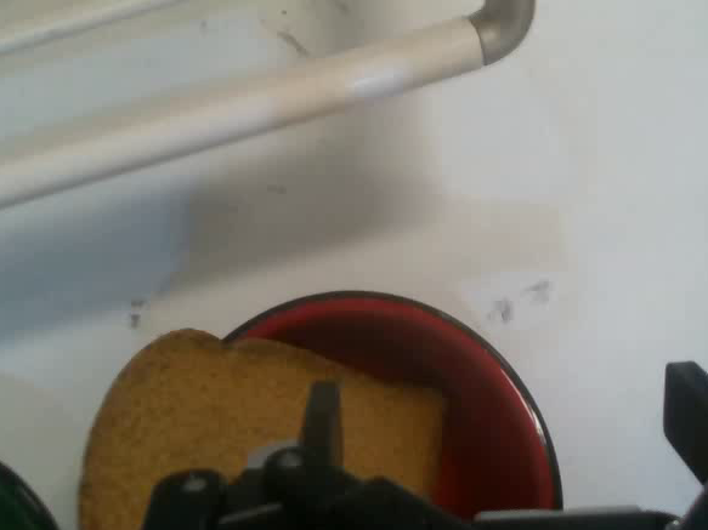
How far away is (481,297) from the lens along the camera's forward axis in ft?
1.16

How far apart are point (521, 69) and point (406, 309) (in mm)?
169

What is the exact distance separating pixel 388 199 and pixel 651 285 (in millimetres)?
133

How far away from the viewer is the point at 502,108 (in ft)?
1.25

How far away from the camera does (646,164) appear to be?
36.5cm

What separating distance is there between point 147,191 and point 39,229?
0.190 ft

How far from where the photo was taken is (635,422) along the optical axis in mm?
329

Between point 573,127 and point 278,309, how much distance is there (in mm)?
186

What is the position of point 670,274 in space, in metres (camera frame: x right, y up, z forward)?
(0.150, -0.005, 0.348)

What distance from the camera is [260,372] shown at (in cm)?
27.8

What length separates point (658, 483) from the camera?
12.60 inches

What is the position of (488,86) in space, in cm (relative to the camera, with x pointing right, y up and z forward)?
(7.1, 9.4, 38.6)

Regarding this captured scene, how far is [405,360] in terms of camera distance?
0.30m

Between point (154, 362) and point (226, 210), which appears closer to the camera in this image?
point (154, 362)

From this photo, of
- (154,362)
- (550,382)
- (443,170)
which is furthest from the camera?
(443,170)

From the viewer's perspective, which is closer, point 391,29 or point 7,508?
point 7,508

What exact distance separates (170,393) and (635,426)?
8.00 inches

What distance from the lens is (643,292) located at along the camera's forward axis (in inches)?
13.63

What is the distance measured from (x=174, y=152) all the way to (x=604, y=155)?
8.60 inches

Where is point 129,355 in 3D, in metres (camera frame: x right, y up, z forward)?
(-0.109, -0.044, 0.359)

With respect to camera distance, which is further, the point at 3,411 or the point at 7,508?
the point at 3,411

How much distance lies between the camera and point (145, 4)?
0.821 feet

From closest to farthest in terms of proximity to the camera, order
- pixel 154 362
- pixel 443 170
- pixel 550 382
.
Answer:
pixel 154 362 → pixel 550 382 → pixel 443 170
